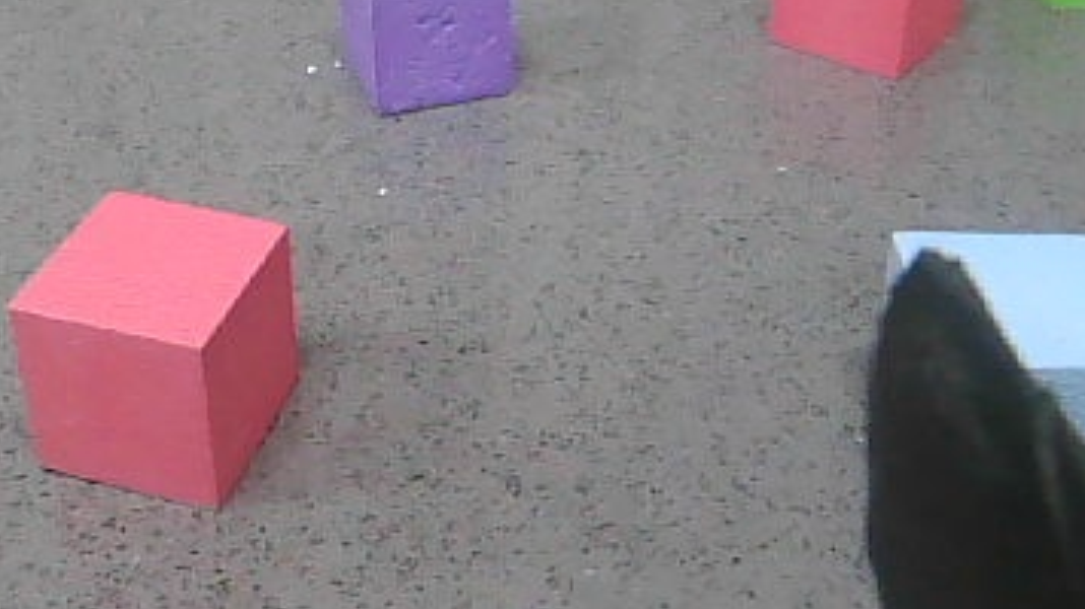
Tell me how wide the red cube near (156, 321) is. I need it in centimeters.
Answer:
About 9 cm.
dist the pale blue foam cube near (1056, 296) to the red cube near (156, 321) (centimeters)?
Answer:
Estimated: 25 cm.
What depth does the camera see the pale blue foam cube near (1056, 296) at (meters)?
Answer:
About 0.41 m.
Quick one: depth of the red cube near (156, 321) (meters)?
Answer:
It's roughly 0.41 m from the lens.
